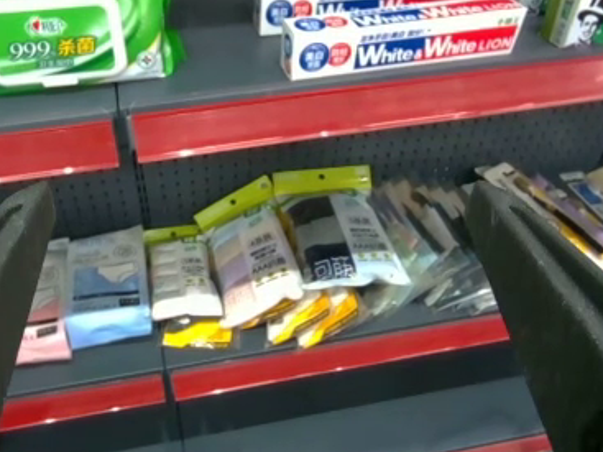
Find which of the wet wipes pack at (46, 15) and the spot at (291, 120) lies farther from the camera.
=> the spot at (291, 120)
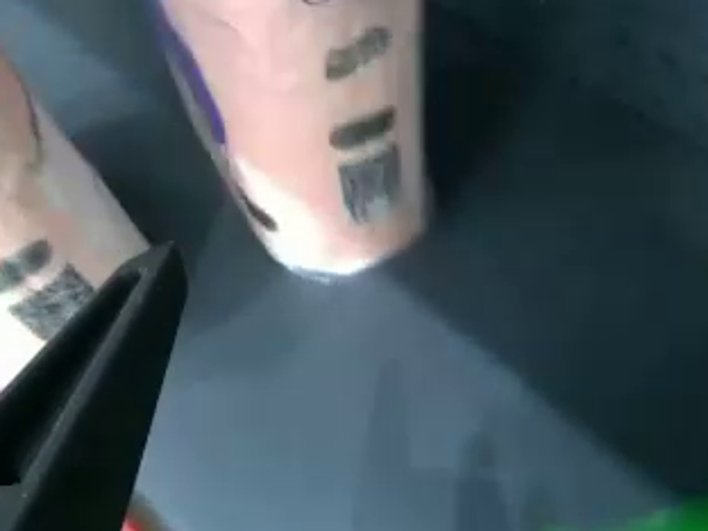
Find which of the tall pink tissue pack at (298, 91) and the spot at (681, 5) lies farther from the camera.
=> the spot at (681, 5)
